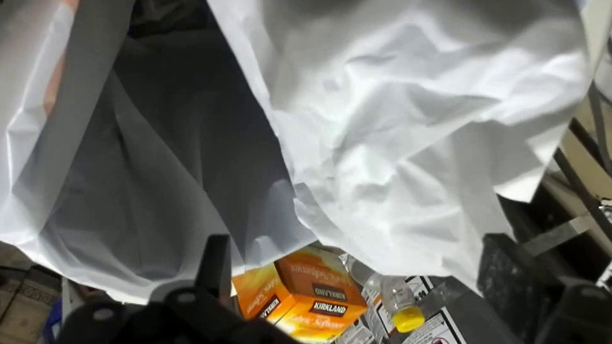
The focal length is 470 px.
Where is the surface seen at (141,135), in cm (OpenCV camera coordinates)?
(-11.2, -2.5, 31.0)

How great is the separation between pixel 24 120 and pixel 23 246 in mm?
70

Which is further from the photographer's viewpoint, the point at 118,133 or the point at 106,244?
the point at 118,133

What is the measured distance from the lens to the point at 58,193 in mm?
216

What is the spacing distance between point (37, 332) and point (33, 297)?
152 mm

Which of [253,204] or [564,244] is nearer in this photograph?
[253,204]

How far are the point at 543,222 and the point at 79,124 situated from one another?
1.068 m

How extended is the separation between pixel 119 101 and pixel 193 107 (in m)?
0.054

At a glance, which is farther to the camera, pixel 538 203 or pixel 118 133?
pixel 538 203

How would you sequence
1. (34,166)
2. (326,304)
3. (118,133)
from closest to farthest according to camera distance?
(34,166) → (118,133) → (326,304)

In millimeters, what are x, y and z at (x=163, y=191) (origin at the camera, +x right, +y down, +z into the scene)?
(-91, 12, 289)

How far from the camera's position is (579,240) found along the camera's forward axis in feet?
3.034

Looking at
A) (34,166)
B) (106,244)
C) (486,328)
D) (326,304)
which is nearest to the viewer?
(34,166)

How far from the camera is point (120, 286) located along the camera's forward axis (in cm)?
23.7

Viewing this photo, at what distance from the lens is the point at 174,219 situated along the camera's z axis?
0.280 meters

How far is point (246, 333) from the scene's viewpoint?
91mm

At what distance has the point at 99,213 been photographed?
9.88 inches

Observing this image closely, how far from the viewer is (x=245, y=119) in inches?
13.13

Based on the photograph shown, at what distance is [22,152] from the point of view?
0.551ft

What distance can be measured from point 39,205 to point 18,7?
86 millimetres

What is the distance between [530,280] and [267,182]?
185mm

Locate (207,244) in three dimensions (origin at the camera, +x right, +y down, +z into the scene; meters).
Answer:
(-0.031, 0.023, 0.142)

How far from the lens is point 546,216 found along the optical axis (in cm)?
107.5
